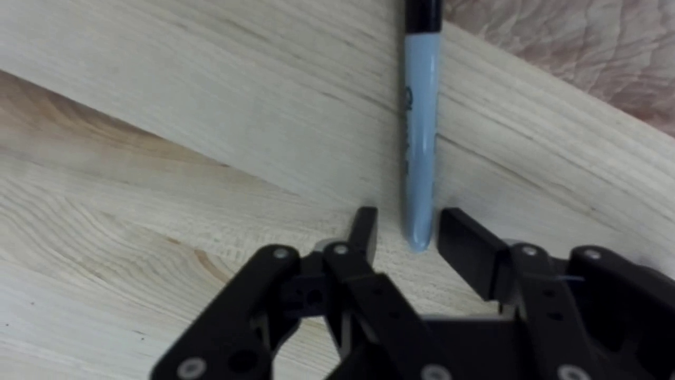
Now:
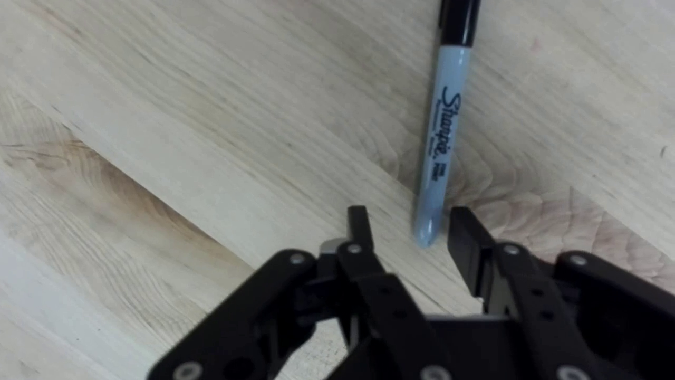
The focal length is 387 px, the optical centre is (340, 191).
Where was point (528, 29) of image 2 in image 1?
out of view
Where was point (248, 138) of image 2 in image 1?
out of view
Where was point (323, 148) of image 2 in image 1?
out of view
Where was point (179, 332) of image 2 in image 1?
[140, 275]
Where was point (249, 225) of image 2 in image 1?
[196, 101]
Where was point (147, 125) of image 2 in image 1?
out of view
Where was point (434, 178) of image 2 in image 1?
moved
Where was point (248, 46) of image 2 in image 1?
out of view
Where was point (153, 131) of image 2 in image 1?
out of view
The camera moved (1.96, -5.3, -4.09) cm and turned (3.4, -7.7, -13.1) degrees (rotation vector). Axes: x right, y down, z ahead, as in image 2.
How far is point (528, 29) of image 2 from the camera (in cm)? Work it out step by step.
Same point in image 1: out of view, so can't triangulate
Estimated depth ≈ 15.2 cm
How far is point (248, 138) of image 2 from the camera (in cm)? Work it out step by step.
Same point in image 1: out of view, so can't triangulate
Estimated depth ≈ 18.7 cm
